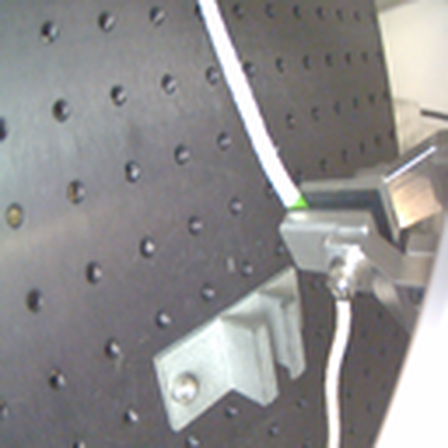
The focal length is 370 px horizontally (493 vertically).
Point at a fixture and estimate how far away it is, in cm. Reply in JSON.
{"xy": [236, 362], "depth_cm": 16.6}
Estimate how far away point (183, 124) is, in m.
0.159
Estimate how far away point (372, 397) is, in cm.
26.0
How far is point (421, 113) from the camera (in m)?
0.685
